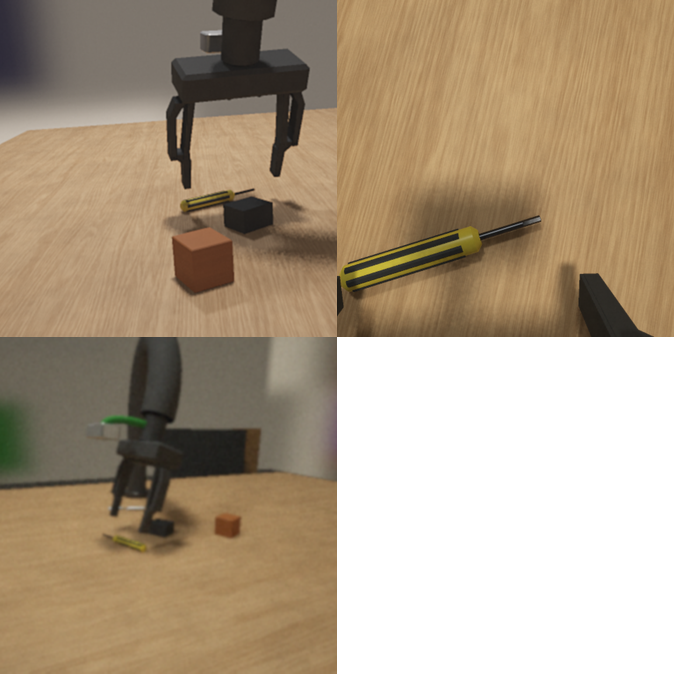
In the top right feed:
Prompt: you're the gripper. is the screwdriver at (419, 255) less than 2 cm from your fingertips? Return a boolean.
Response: False

